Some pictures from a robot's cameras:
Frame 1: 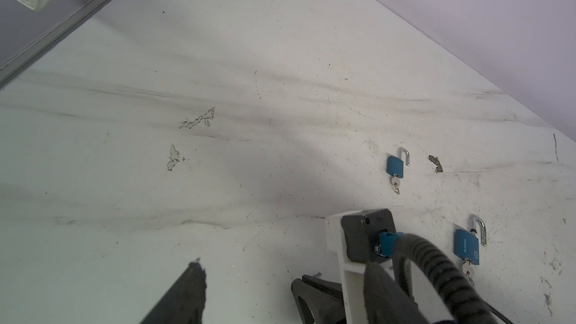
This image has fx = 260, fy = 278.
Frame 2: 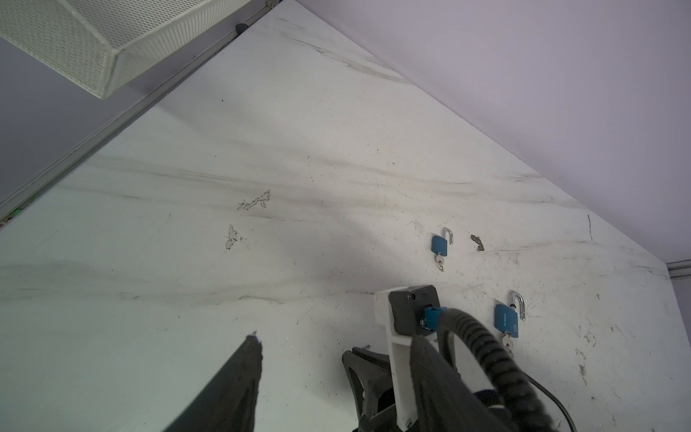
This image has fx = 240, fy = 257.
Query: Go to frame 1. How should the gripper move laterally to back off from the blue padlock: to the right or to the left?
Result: Left.
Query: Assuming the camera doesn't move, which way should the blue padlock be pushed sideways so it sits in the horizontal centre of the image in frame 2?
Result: Left.
